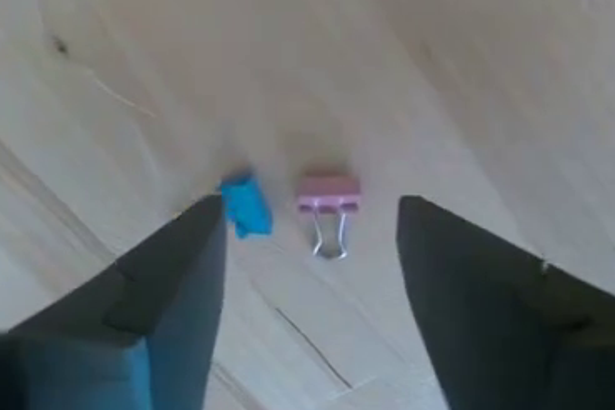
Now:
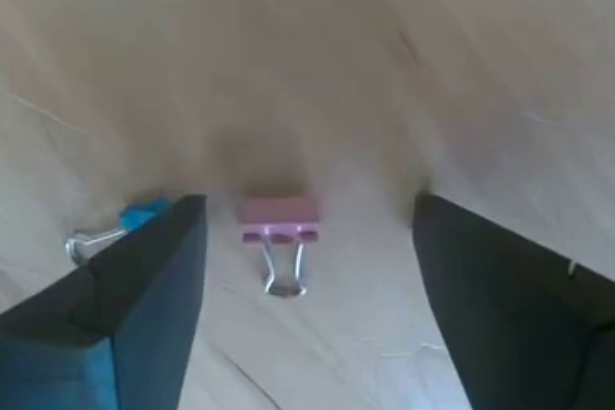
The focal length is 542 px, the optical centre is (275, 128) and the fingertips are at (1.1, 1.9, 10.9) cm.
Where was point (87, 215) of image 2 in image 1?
[173, 194]
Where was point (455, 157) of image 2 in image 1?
[466, 139]
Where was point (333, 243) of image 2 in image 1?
[369, 213]
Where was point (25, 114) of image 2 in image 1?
[126, 111]
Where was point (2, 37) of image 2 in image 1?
[111, 50]
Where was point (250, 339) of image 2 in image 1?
[299, 294]
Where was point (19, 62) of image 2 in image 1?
[123, 69]
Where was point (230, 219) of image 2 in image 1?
[288, 194]
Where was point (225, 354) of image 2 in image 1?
[277, 308]
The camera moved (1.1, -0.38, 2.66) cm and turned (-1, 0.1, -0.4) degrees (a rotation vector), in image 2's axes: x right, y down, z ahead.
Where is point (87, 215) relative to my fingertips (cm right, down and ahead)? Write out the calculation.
Match in image 1: (173, 194)
Lens distortion: small
Without the rotation = (173, 194) rotated by (1, -0.1, 0.4) degrees = (172, 184)
Disparity in x = 172 − 87 = 85 px
Pixels from centre = 172 − 275 = -103 px
Depth = (focal length × move right − pixels from centre × move ahead) / disparity = (542 × 1.1 − (-103) × 2.66) / 85 = (596.2 − (-273.98)) / 85 = 870.18 / 85 = 10.2 cm
Right of the camera = (x − centre x) × depth / focal length = (87 − 275) × 10.2 / 542 = -3.5 cm
Down from the camera = (y − centre y) × depth / focal length = (215 − 128) × 10.2 / 542 = 1.6 cm
From the fingertips = (right, down, depth) − fingertips = (-3.5, 1.6, 10.2) − (1.1, 1.9, 10.9) = (-4.6, -0.3, -0.7) cm
Between the fingers? maybe
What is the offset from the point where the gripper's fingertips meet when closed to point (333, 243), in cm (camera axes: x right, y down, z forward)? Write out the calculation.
Match in image 1: (369, 213)
Lens distortion: small
Without the rotation = (369, 213) rotated by (1, -0.1, 0.4) degrees = (367, 204)
Disparity in y = 204 − 243 = -39 px
Pixels from centre = 204 − 128 = 76 px
Depth = (focal length × move down − pixels from centre × move ahead) / disparity = (542 × (-0.38) − 76 × 2.66) / (-39) = (-205.96 − 202.16) / (-39) = -408.12 / (-39) = 10.5 cm
Right of the camera = (x − centre x) × depth / focal length = (333 − 275) × 10.5 / 542 = 1.1 cm
Down from the camera = (y − centre y) × depth / focal length = (243 − 128) × 10.5 / 542 = 2.2 cm
From the fingertips = (right, down, depth) − fingertips = (1.1, 2.2, 10.5) − (1.1, 1.9, 10.9) = (0.0, 0.3, -0.4) cm
Between the fingers? yes
